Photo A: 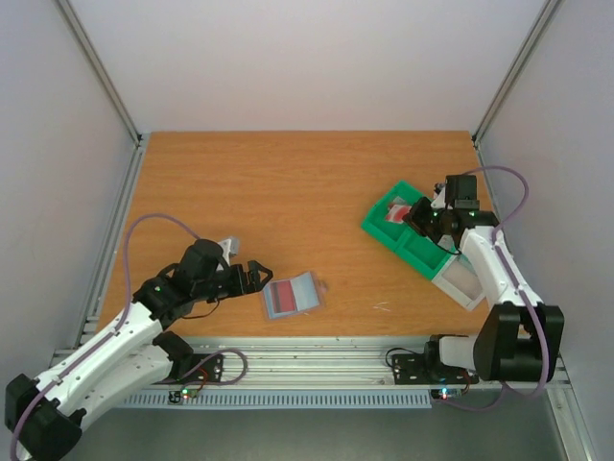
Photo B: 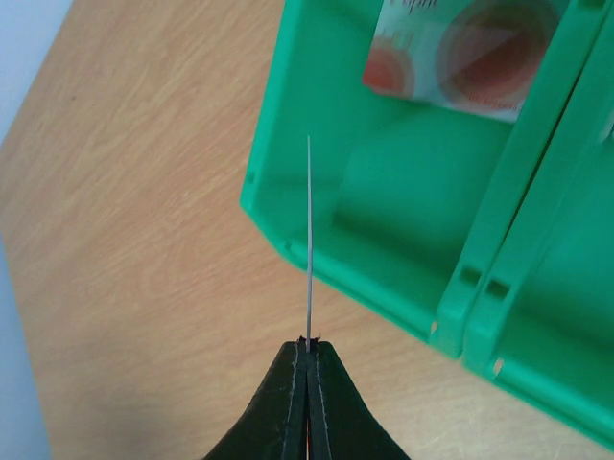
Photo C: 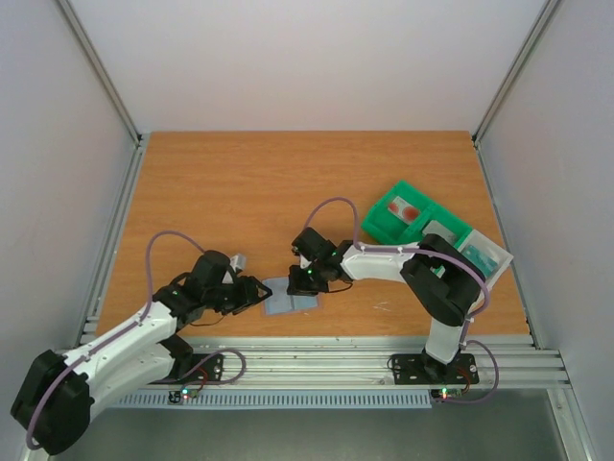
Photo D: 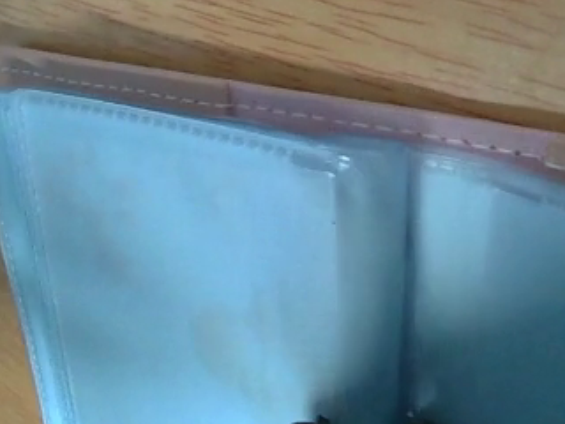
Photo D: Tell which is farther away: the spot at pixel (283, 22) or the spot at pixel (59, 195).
the spot at pixel (59, 195)
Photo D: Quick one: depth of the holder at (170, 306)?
10 cm
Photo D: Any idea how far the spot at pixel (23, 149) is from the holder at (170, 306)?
3 cm
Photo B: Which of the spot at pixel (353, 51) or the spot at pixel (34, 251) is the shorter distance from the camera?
the spot at pixel (353, 51)
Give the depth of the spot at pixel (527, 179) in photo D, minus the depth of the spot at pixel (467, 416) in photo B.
-14 cm
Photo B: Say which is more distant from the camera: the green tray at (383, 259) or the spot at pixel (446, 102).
the green tray at (383, 259)
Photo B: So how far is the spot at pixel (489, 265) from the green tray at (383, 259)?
10 cm
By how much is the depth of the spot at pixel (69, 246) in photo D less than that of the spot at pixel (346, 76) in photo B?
9 cm
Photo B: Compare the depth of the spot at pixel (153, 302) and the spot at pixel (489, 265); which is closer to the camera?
the spot at pixel (489, 265)
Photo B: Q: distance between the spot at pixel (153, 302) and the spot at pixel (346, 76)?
32 cm
